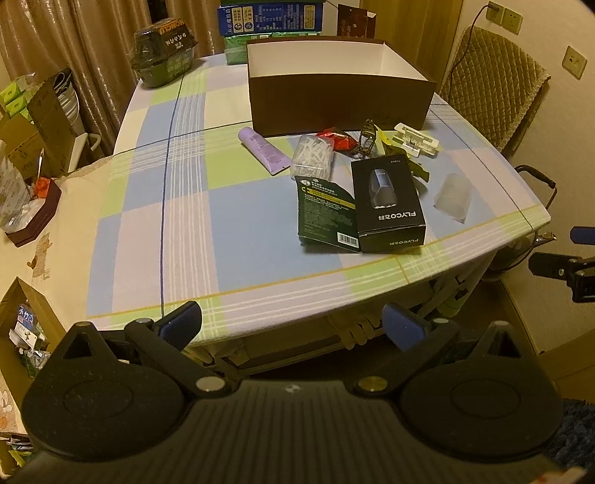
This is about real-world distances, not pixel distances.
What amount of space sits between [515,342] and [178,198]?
16.83 inches

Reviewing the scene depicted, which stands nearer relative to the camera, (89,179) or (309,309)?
(309,309)

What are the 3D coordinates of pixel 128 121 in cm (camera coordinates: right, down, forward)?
(-39.4, -27.4, 54.2)

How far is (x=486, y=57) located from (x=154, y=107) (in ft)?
4.227

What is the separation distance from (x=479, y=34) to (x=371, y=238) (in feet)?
4.031

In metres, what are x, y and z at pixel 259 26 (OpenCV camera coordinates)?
(-0.087, -0.560, 0.585)

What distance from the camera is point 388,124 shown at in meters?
0.503

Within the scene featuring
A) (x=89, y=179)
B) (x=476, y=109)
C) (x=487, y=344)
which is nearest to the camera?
(x=487, y=344)

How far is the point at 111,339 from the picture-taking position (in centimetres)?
8.1

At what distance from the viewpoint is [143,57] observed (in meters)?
0.521

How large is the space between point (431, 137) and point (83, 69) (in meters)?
1.278

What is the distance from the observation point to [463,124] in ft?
1.746

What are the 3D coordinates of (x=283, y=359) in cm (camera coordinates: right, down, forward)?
(-2.3, 36.9, 77.3)

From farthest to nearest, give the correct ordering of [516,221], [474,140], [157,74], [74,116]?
[74,116]
[157,74]
[474,140]
[516,221]

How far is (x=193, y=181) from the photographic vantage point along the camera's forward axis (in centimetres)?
42.0

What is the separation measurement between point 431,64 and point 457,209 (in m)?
1.179

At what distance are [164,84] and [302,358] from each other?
90.6cm

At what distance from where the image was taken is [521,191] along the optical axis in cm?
41.3

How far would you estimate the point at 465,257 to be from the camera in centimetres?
33.7

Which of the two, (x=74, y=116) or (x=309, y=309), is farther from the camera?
(x=74, y=116)

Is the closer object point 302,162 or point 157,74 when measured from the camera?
point 302,162

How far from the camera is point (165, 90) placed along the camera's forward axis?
617 millimetres

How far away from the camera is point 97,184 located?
2.324 feet
